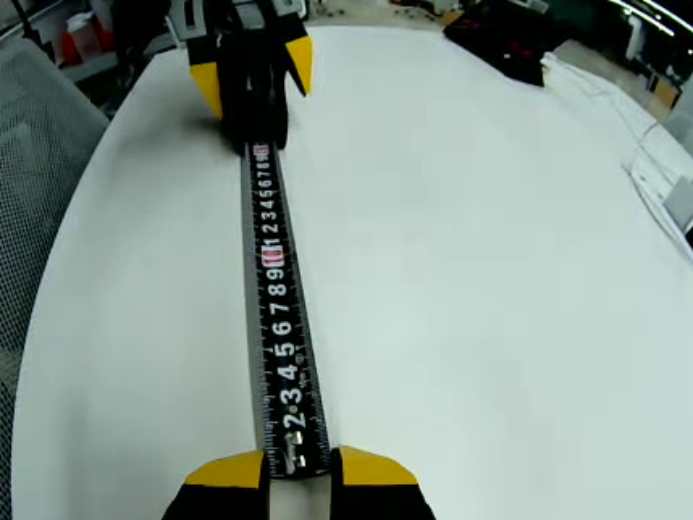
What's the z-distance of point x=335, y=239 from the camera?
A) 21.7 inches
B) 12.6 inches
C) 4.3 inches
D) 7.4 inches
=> D)
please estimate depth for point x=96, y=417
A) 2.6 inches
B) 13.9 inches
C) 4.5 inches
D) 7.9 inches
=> C)
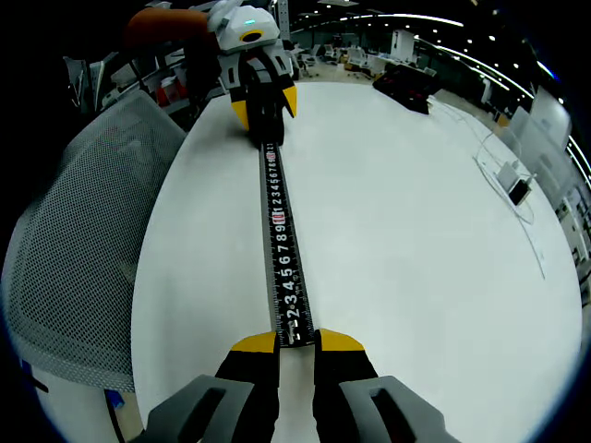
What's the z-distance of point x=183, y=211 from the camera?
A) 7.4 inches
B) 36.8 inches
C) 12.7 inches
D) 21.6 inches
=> A)
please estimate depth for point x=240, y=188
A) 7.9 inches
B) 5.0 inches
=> A)
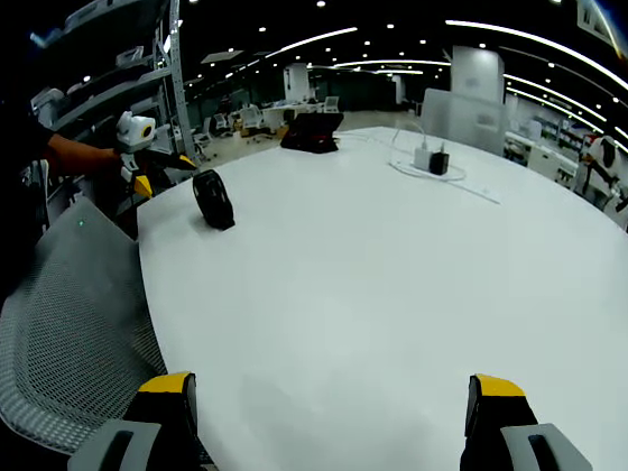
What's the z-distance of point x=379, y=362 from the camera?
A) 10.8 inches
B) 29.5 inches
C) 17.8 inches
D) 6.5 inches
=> D)
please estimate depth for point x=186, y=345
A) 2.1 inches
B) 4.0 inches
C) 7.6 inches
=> C)
